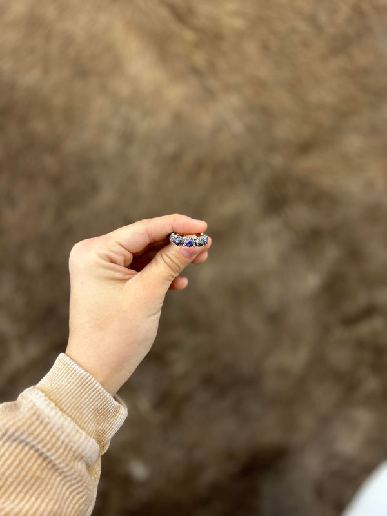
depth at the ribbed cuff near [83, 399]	50.8 cm
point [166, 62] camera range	68.8 cm
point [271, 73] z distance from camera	68.9 cm
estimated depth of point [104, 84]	68.8 cm
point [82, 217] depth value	71.1 cm
